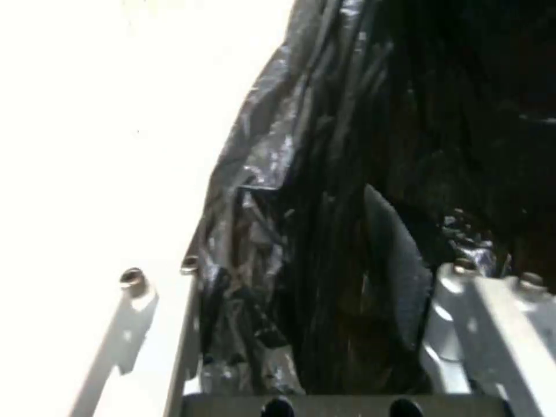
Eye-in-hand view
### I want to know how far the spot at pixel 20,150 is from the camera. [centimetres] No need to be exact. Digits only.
38

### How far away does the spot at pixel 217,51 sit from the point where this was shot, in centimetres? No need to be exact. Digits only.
37

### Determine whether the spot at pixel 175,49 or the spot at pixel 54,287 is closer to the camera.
spot at pixel 54,287

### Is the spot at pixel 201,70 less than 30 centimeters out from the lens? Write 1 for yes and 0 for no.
0

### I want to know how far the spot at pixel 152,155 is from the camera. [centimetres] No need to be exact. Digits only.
35

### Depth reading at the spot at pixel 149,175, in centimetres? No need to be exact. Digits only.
35

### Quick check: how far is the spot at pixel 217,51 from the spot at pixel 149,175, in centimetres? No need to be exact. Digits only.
15

